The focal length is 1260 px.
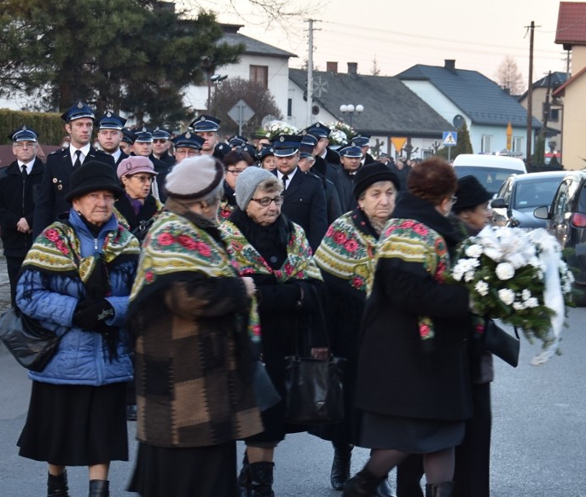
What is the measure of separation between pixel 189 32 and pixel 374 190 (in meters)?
21.9

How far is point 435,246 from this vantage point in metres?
5.61

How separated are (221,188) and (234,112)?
2818 cm

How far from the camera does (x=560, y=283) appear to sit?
5.75 meters

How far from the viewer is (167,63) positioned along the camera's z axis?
90.1 ft

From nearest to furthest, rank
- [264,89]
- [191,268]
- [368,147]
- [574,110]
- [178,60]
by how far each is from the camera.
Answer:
[191,268] < [368,147] < [178,60] < [574,110] < [264,89]

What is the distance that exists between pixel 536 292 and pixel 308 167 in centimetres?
658

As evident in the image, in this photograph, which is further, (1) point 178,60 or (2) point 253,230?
(1) point 178,60

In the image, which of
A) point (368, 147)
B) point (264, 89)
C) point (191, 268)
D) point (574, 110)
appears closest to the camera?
point (191, 268)

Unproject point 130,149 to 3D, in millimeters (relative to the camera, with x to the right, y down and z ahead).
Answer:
(-1891, -1149, 14580)

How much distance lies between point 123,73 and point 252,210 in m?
21.8

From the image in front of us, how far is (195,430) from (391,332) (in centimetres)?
99

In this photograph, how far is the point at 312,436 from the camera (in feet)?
27.1

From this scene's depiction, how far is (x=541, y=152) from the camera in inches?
2788

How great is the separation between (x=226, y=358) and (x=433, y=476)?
1089 mm

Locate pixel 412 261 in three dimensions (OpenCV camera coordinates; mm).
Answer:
(520, 56, 5493)

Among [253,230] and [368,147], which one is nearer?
[253,230]

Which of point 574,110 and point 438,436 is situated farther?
point 574,110

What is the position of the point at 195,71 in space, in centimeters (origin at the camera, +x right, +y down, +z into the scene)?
(-217, -396, 2804)

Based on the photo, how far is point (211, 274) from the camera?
5322 millimetres

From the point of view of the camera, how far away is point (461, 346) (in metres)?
5.65

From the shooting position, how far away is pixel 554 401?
9.46m

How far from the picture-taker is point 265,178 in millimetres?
6194
